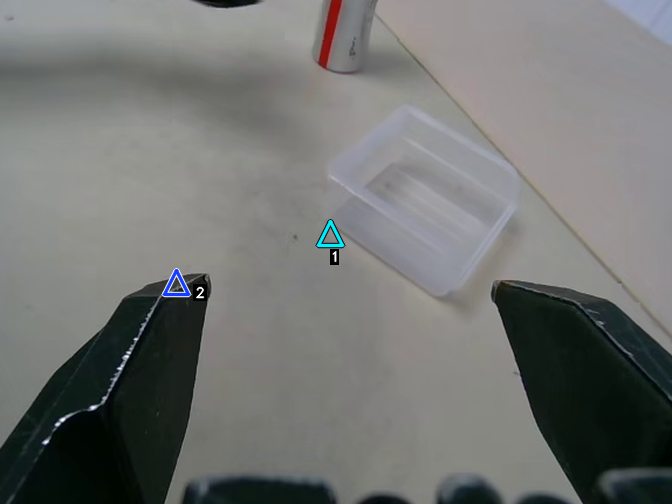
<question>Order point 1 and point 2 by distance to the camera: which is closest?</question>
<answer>point 2</answer>
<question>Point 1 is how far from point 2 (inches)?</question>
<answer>roughly 8.1 inches</answer>
